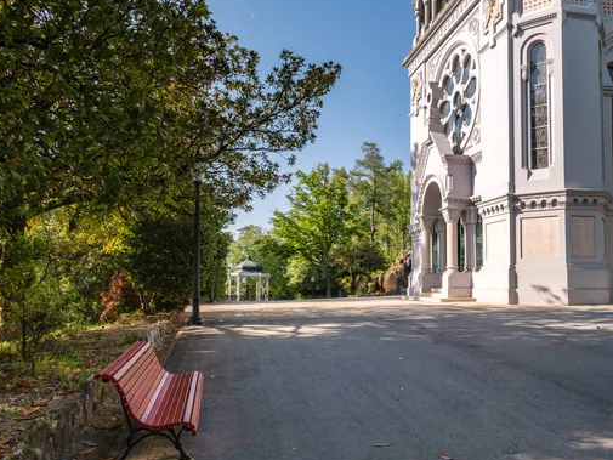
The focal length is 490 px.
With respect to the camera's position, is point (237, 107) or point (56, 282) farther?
point (237, 107)

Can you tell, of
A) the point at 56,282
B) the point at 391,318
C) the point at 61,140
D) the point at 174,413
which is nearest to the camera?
the point at 174,413

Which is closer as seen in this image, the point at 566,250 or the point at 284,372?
the point at 284,372

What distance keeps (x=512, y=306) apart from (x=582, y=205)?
4413mm

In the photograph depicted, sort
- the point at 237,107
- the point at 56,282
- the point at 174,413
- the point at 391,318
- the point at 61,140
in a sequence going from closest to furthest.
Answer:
the point at 174,413
the point at 61,140
the point at 56,282
the point at 237,107
the point at 391,318

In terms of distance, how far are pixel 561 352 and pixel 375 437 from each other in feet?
16.0

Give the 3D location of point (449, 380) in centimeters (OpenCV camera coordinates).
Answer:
(186, 195, 620)

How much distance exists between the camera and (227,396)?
582 centimetres

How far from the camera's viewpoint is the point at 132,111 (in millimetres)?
5046

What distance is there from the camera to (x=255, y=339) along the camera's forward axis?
10205 mm

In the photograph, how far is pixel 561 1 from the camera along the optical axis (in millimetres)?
17527

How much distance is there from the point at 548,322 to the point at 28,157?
37.2 feet

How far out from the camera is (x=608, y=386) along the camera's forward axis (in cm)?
569

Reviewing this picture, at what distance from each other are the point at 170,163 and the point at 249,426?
3501 millimetres

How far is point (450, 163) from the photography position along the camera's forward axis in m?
21.3

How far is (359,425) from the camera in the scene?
15.2 feet

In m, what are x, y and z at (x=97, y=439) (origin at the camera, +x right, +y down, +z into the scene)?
(-1.90, 1.92, 4.50)

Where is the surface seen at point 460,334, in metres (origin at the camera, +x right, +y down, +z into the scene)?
(3.24, 2.20, 10.07)

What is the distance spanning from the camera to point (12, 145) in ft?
14.7

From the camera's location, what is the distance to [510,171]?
59.0 ft

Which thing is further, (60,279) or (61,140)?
(60,279)

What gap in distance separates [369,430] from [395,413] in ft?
1.89

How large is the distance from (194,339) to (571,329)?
8.04m
